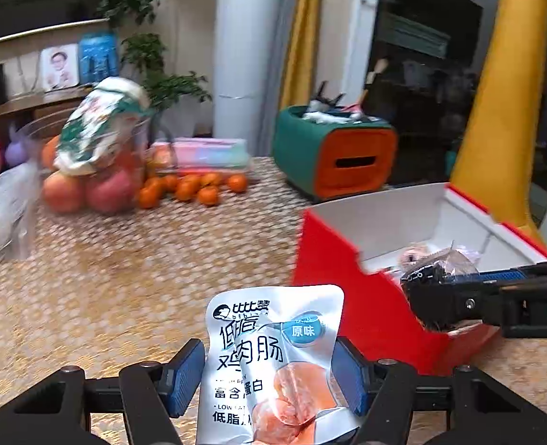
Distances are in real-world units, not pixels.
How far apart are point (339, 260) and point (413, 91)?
2.01 meters

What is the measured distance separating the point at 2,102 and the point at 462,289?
2010 millimetres

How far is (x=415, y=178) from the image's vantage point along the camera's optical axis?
2346 millimetres

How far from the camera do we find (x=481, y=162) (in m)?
0.62

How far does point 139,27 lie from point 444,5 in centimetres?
176.6

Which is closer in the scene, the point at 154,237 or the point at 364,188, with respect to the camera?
the point at 154,237

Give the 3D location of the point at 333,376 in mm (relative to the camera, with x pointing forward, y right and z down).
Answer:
(129, 24, 60)

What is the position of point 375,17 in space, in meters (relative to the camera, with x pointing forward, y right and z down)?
(1.408, 0.463, -0.951)

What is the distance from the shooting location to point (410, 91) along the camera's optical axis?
1974 millimetres

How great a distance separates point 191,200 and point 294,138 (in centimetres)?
20.4

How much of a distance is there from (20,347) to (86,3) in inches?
69.49

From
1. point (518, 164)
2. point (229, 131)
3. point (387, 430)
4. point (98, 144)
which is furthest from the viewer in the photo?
point (229, 131)

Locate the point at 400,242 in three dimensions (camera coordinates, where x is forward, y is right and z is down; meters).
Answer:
(0.519, 0.192, 0.028)

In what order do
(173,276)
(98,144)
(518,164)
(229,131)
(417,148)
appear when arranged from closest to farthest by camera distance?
(173,276)
(98,144)
(518,164)
(229,131)
(417,148)

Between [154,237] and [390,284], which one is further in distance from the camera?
[154,237]

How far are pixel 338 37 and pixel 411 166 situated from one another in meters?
1.09

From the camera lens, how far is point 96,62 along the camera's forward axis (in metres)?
1.59

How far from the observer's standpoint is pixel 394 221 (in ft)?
1.60

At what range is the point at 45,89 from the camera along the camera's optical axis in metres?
1.50

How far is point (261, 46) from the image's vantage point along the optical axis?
5.174ft

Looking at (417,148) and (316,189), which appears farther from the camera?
(417,148)

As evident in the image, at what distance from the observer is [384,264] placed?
0.49 meters

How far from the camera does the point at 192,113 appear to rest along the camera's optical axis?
1731 millimetres
